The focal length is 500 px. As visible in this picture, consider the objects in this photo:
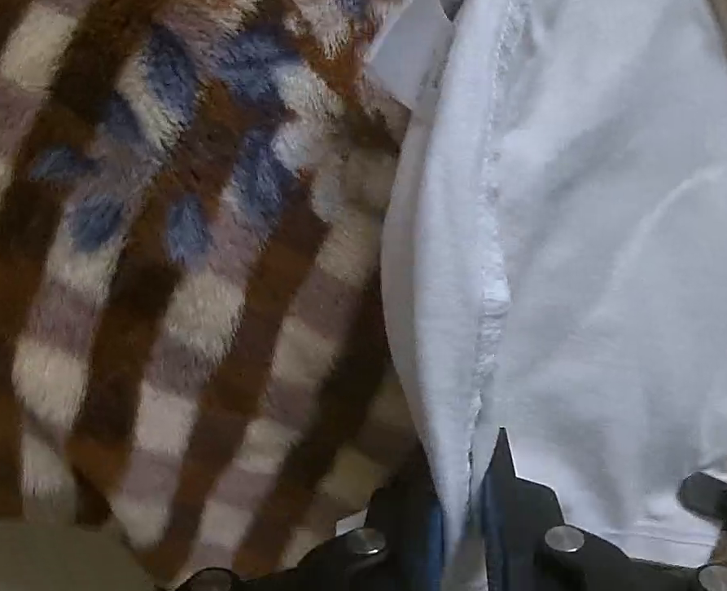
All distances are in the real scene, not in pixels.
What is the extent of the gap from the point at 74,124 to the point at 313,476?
0.350ft

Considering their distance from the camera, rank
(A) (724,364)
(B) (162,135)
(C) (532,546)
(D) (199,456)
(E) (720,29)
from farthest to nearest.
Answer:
(A) (724,364) > (E) (720,29) > (D) (199,456) > (B) (162,135) > (C) (532,546)

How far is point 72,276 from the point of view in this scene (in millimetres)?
99

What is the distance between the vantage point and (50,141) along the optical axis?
0.298ft

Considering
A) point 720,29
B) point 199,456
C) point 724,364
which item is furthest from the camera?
point 724,364

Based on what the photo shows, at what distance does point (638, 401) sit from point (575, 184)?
0.260ft

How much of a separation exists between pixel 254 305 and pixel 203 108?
47mm

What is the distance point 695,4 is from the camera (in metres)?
0.136

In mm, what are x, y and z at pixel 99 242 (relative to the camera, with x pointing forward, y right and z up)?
(100, -59, 12)

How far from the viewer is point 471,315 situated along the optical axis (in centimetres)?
10.2

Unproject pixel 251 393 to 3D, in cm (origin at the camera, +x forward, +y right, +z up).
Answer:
(12.0, -2.8, -2.4)

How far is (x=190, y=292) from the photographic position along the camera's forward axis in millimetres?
109

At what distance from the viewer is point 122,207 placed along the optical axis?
0.100m

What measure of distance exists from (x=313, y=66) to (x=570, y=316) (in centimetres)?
9.8

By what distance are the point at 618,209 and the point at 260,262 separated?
10.7 centimetres

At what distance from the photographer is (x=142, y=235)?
0.104 meters

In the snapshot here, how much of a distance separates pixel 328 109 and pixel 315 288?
42 mm

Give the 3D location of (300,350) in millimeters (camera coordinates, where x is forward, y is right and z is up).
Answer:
(122, -16, -13)

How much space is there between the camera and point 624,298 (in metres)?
0.144

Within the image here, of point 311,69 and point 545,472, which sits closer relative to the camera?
point 311,69

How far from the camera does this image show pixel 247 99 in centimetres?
10.5

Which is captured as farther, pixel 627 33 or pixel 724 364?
pixel 724 364

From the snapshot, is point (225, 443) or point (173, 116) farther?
point (225, 443)
